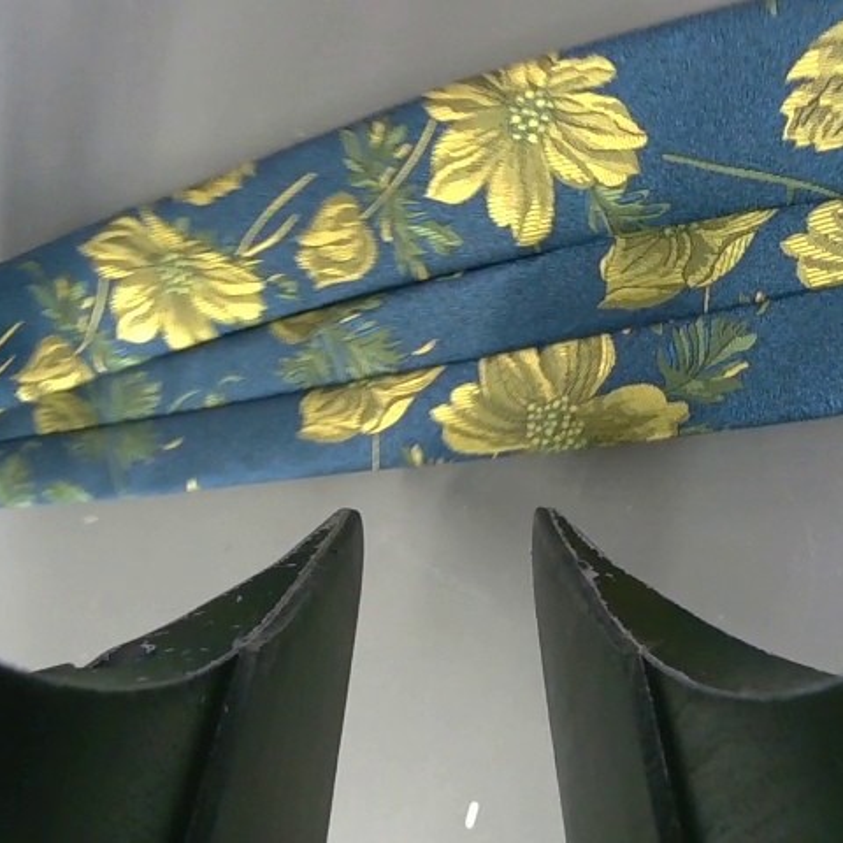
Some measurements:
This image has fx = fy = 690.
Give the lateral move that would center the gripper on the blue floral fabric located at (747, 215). right 0.057 m
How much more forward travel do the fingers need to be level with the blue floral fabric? about 0.032 m
